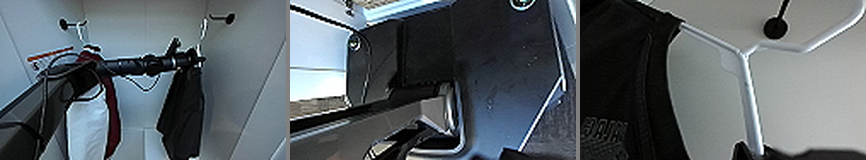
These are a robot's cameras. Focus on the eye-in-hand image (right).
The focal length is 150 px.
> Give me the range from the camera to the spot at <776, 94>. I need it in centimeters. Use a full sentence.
Seen from the camera, the spot at <776, 94> lies at a depth of 28.7 centimeters.
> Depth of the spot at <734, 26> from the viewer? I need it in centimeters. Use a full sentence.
In this image, the depth of the spot at <734, 26> is roughly 33.2 centimeters.
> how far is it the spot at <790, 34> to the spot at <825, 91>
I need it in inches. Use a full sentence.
Taking depth into account, the spot at <790, 34> and the spot at <825, 91> are 5.0 inches apart.
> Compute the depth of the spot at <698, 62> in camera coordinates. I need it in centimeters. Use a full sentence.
The spot at <698, 62> has a depth from the camera of 32.1 centimeters.
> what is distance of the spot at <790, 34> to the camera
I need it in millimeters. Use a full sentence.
The spot at <790, 34> lies at roughly 308 millimeters from the camera.
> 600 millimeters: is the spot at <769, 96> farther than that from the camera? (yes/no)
no
